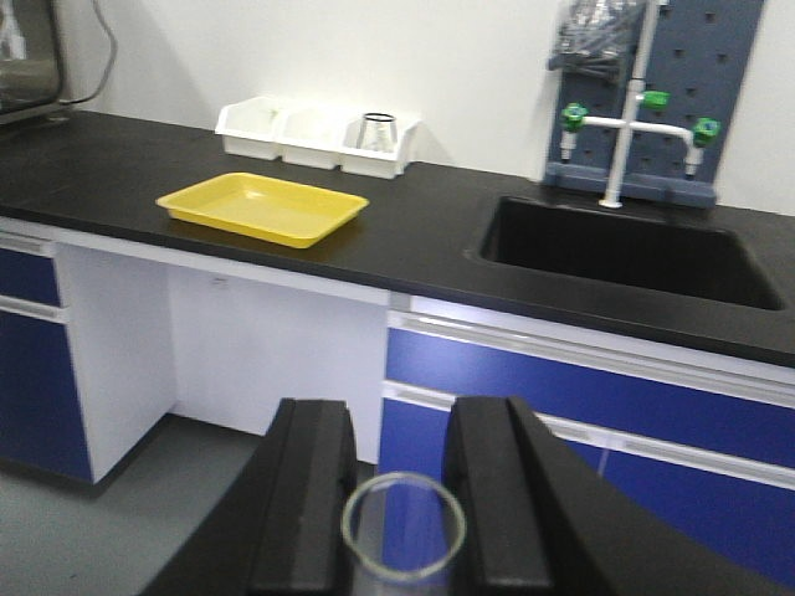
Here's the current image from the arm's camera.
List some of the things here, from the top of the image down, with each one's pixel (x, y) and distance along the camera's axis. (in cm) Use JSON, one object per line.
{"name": "blue pegboard", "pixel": [701, 49], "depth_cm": 139.1}
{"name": "white lab faucet", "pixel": [575, 117], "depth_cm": 120.5}
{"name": "glass beaker", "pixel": [378, 132], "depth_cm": 154.3}
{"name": "yellow tray", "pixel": [291, 214], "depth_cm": 123.0}
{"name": "black sink", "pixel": [624, 250], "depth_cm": 142.0}
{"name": "glass beaker", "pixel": [404, 533], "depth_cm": 9.8}

